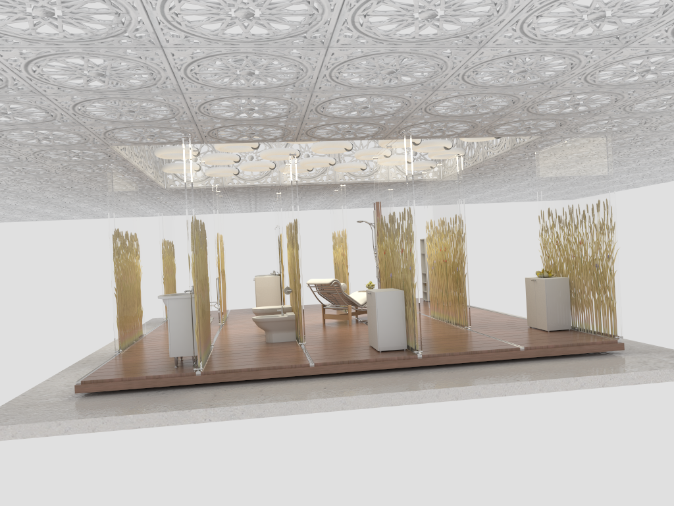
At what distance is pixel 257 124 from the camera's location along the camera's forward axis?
22.8ft

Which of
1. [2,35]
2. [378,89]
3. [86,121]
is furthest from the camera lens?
[86,121]

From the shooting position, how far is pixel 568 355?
713cm

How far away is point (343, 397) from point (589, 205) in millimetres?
4196

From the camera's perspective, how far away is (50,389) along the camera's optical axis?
6689 mm

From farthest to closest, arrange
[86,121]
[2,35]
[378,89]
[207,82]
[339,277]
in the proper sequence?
[339,277] > [86,121] > [378,89] > [207,82] > [2,35]

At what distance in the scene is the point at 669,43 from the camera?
477 centimetres

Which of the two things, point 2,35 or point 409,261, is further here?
point 409,261

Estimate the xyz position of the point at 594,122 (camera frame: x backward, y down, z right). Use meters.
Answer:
(-7.85, -1.75, 3.47)

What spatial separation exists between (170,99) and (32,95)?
1.22 metres

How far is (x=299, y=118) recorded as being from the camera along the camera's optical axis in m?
6.77

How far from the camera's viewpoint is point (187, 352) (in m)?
6.72

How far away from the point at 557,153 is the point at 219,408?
576cm

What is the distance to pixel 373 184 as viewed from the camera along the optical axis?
13.5 metres

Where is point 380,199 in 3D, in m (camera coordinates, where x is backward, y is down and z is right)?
(-8.17, -0.74, 0.61)

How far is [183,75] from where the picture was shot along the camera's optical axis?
195 inches

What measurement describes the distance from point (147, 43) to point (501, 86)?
341cm

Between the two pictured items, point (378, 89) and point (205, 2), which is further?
point (378, 89)

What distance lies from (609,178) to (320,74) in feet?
13.2

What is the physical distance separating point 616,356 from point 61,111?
673 centimetres

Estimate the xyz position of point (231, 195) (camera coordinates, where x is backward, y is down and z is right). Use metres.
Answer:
(-14.35, -1.42, -2.60)

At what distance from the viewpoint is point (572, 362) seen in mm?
6716

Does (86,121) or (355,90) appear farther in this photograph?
(86,121)
